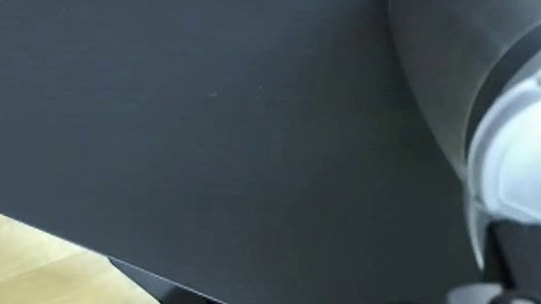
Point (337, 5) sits 0.390 m from the camera.
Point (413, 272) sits 0.448 m from the camera.
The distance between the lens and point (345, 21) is 0.393 m.
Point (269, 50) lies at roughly 0.402 m from the camera.
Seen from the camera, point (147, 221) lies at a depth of 0.446 m.
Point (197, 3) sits 0.396 m from the camera.
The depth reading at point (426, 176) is 0.423 m.
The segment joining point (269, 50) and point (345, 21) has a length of 0.042 m.
